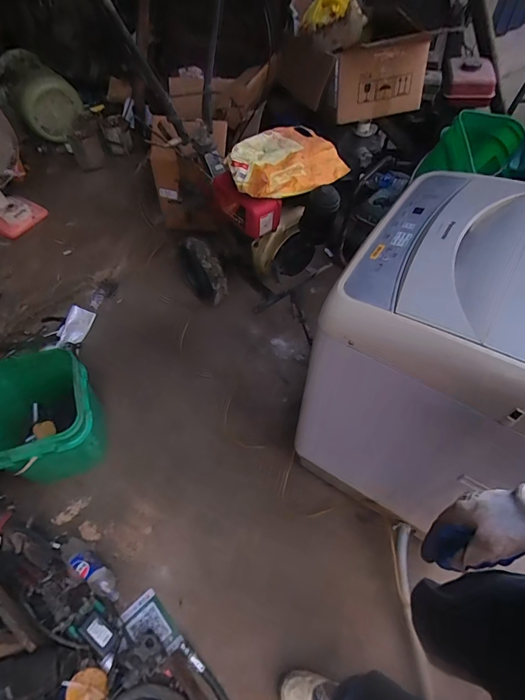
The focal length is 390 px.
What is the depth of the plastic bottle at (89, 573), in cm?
113.5
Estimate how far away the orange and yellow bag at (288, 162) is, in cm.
119.1
